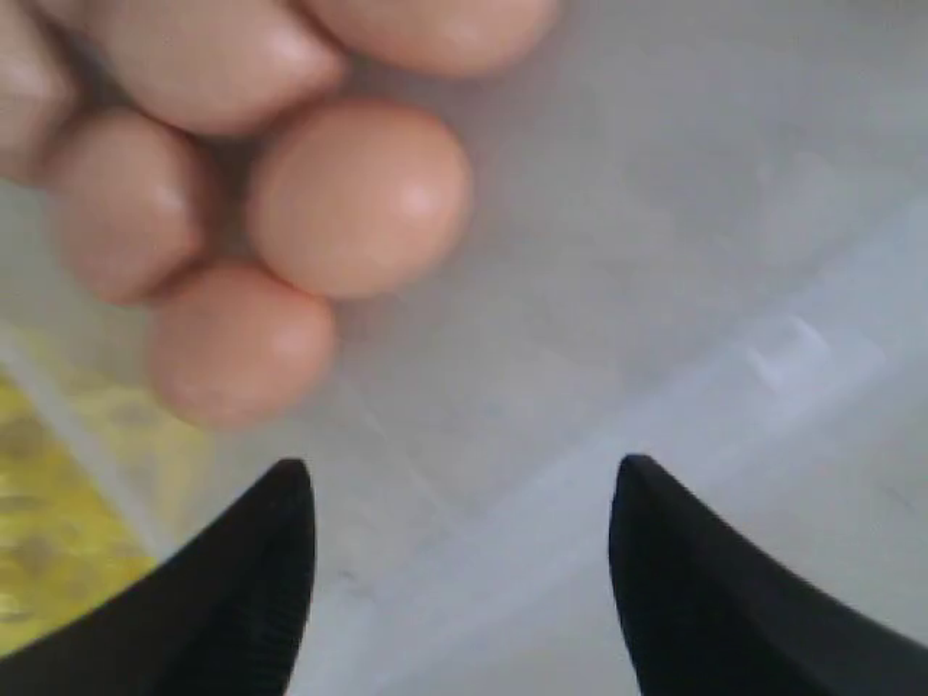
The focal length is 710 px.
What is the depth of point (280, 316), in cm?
18.8
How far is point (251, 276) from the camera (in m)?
0.190
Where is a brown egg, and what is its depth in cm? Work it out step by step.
Location: (358, 203)
Opposite edges: (340, 297), (379, 102)
Size in the image = √((379 - 340)² + (297 - 102)²) = 199 px
Real size ≈ 4.8 cm
Depth = focal length × real size / size in the image = 710 × 4.8 / 199 = 17.1 cm
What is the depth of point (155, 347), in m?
0.199
